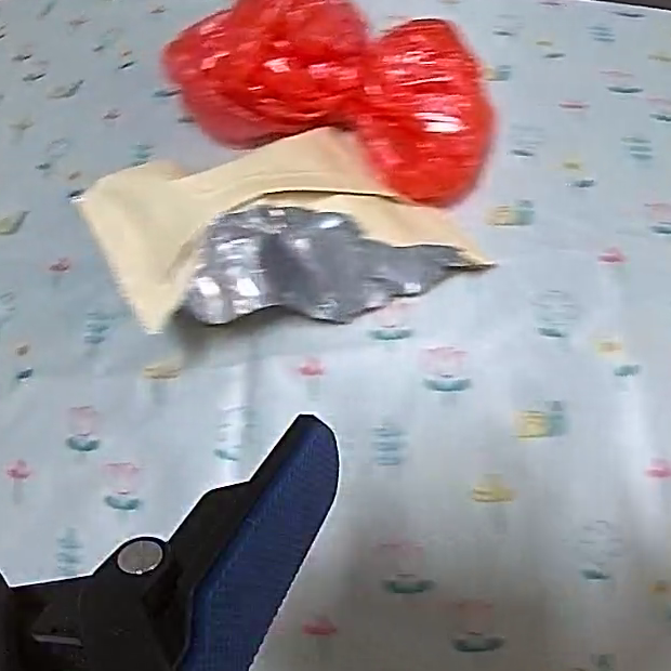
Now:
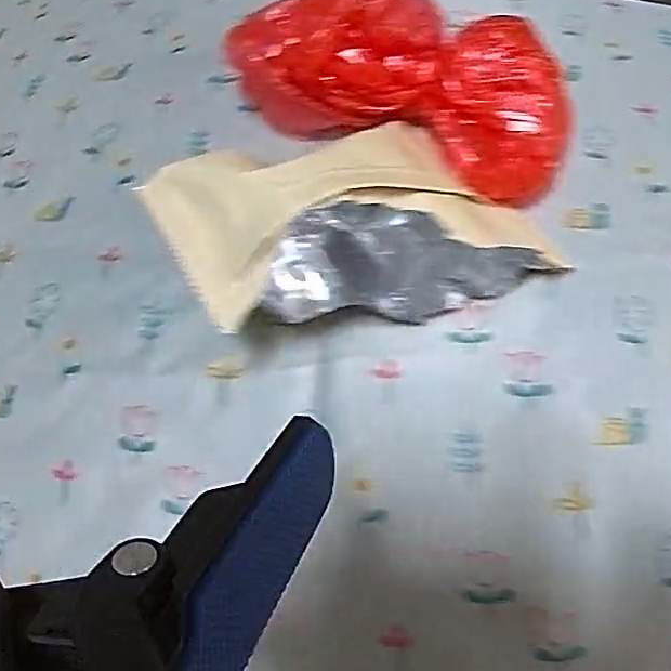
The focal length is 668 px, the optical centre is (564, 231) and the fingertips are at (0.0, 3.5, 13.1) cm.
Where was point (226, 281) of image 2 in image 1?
[152, 285]
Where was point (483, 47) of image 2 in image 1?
[402, 50]
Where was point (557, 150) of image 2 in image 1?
[478, 149]
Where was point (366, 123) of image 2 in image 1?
[295, 130]
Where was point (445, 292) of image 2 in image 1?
[369, 291]
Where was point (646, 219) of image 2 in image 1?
[572, 214]
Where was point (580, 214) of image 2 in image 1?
[504, 212]
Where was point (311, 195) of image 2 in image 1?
[229, 200]
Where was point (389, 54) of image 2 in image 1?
[313, 62]
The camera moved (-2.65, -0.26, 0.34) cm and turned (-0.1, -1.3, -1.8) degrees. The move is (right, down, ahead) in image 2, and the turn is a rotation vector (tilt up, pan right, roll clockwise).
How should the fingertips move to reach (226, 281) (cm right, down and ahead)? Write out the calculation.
Match in image 1: (152, 285)
Lens distortion: too large to triangulate
Estimated depth ≈ 19.6 cm
Right of the camera ≈ -10.9 cm
Down from the camera ≈ 1.6 cm
From the fingertips = (right, down, depth) − fingertips = (-10.9, 1.6, 19.6) − (0.0, 3.5, 13.1) = (-10.9, -1.9, 6.5) cm
Is that point where the fingertips would close? no
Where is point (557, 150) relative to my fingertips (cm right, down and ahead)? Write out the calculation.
Match in image 1: (478, 149)
Lens distortion: small
With the camera's turn undone = (478, 149) rotated by (0.1, 1.3, 1.8) degrees = (496, 146)
Shift in x = 496 − 557 = -61 px
Pixels from centre = 496 − 564 = -68 px
Depth = (focal length × move right − pixels from centre × move ahead) ÷ shift = (668 × (-2.65) − (-68) × 0.34) ÷ (-61) = (-1770.2 − (-23.12)) ÷ (-61) = -1747.08 ÷ (-61) = 28.6 cm
Right of the camera = (x − centre x) × depth ÷ focal length = (557 − 564) × 28.6 ÷ 668 = -0.3 cm
Down from the camera = (y − centre y) × depth ÷ focal length = (150 − 231) × 28.6 ÷ 668 = -3.5 cm
From the fingertips = (right, down, depth) − fingertips = (-0.3, -3.5, 28.6) − (0.0, 3.5, 13.1) = (-0.3, -7.0, 15.5) cm
Is that point where the fingertips would close? no
